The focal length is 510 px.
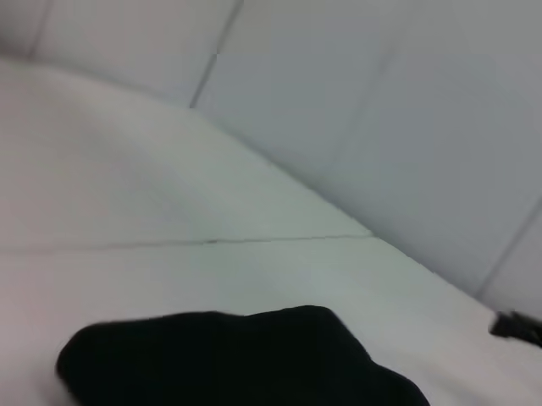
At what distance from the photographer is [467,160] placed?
861 millimetres

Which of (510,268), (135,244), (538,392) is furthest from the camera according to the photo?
(510,268)

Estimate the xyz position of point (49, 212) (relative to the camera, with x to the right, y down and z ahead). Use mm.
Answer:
(-195, 6, 471)

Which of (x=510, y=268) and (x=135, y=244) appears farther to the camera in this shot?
(x=510, y=268)

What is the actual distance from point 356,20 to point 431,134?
256 mm

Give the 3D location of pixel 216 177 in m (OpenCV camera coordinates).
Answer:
(-0.075, -0.044, 0.795)

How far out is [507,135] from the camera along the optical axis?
2.719ft

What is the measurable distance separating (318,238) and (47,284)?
1.462ft

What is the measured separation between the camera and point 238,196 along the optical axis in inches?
29.97

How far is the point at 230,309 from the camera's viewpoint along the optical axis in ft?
1.502

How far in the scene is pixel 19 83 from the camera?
0.758 m

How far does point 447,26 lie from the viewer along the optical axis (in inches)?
34.48

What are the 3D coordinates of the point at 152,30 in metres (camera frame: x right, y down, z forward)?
(-0.219, -0.339, 1.004)

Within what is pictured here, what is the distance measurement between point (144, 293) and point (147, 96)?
2.354 feet

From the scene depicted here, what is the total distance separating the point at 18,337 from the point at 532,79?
79.9cm

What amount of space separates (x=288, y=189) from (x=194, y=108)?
356mm

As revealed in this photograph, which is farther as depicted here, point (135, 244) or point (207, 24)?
point (207, 24)

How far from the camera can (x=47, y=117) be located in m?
0.688

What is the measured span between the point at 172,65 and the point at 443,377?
804mm

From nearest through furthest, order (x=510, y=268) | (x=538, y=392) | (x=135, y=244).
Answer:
1. (x=135, y=244)
2. (x=538, y=392)
3. (x=510, y=268)

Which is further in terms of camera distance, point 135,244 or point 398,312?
point 398,312

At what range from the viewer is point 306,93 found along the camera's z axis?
3.327 feet

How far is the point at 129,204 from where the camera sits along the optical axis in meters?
0.566
